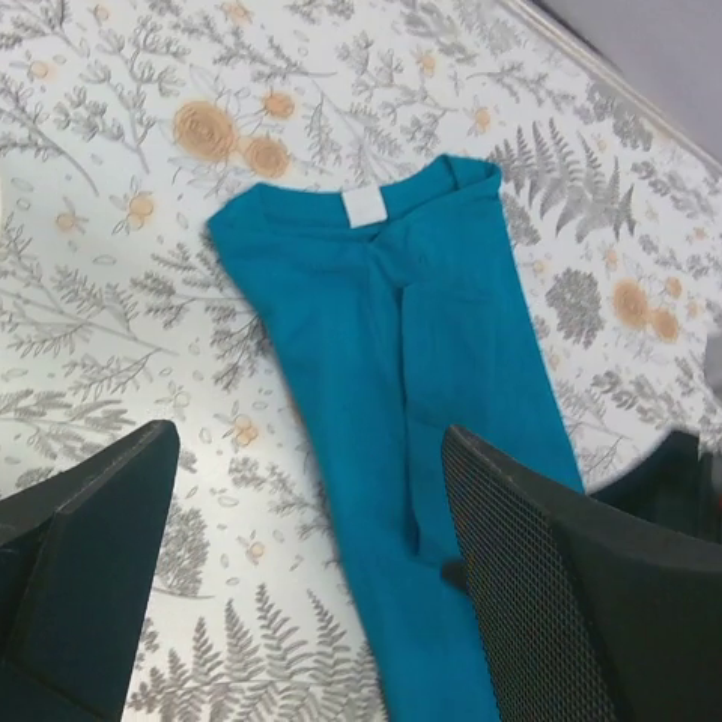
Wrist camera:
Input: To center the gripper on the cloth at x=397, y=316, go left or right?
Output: I'm going with right.
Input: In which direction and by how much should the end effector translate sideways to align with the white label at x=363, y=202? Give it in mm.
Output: Approximately 35 mm to the right.
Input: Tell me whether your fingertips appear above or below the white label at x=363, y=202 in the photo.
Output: The fingertips appear below the white label at x=363, y=202 in the photo.
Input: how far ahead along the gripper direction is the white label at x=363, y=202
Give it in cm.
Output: Something like 25.3 cm.
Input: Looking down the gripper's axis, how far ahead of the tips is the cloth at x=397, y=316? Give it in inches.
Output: Around 7.3 in to go.
